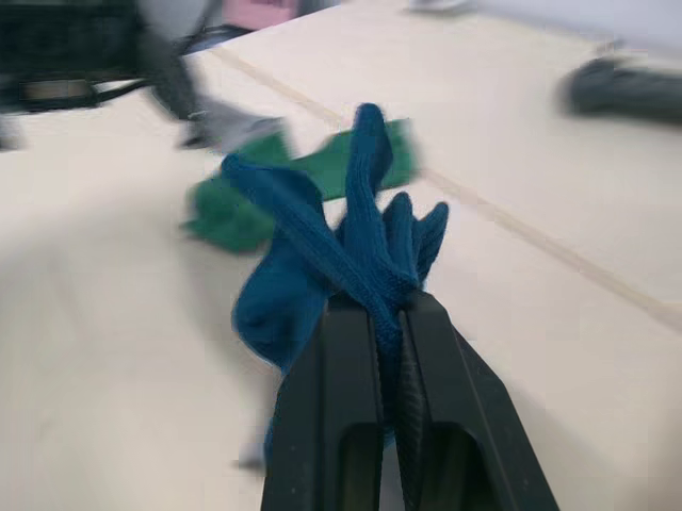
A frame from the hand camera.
Question: In this picture, how far from the camera is the surface at (413, 391) in mm?
Answer: Approximately 64 millimetres

Question: Based on this photo, what's the distance between the surface at (413, 391) and the surface at (383, 297) in mm?
Answer: Approximately 22 millimetres

Question: Of the two, the surface at (307, 105) and the surface at (464, 191), which is closest to the camera?
Answer: The surface at (464, 191)

Question: How far into the scene is the surface at (212, 199), counting from the camera in mm?
Answer: Approximately 368 millimetres

Question: How far back from the lens is the surface at (189, 251) in mm?
Answer: Approximately 354 millimetres

Question: I'd like to know the distance between the surface at (212, 199) and the surface at (307, 105). In mm, please.
Answer: Approximately 223 millimetres

